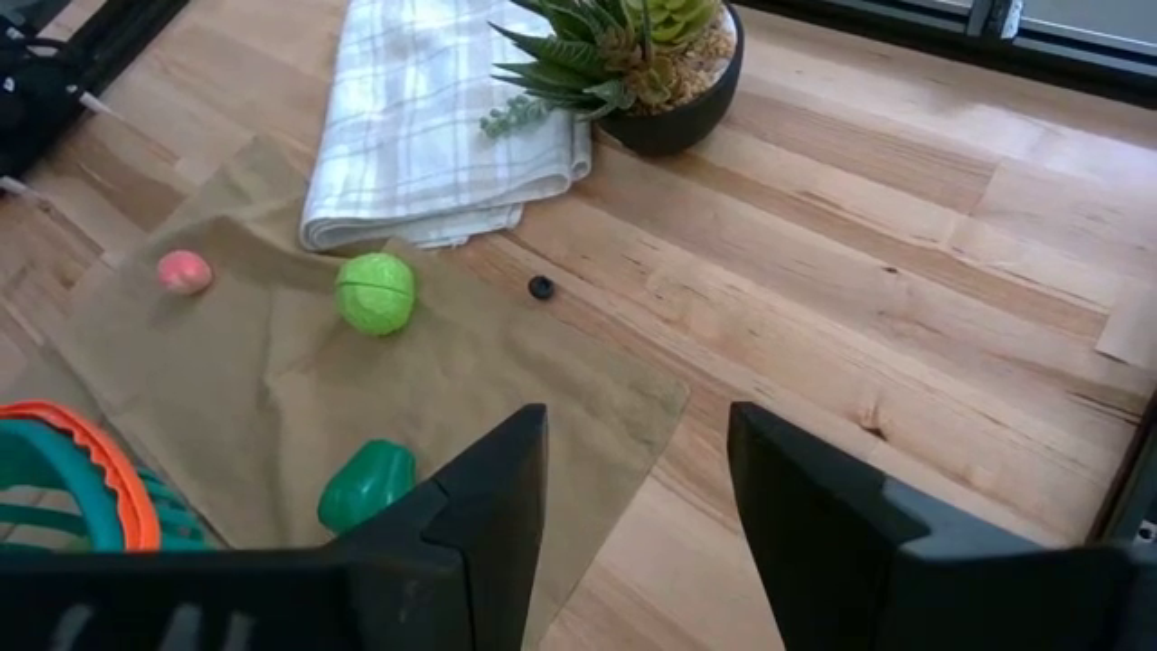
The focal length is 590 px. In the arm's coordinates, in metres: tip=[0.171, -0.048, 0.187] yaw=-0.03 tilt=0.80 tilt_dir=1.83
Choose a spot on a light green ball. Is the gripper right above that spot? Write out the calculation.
Light green ball: pixel (376, 295)
Where the gripper would land: (728, 519)
Offset right in the picture ≈ -0.194 m
Offset up in the picture ≈ 0.130 m
Picture right, in the arm's axes = (cos(yaw), sin(yaw)) = (cos(-0.03), sin(-0.03)) = (1.000, -0.030)
Picture up, in the arm's axes = (-sin(yaw), cos(yaw)) = (0.030, 1.000)
Move = offset right * picture right + offset up * picture up = -0.194 * (1.000, -0.030) + 0.130 * (0.030, 1.000) = (-0.190, 0.136) m
Goal = tip + move = (0.171, -0.048) + (-0.190, 0.136) = (-0.019, 0.088) m
Length of the move = sqrt((-0.190)^2 + 0.136^2) = 0.234 m
Lined up (within 0.02 m)? 0.234 >= 0.02, so no
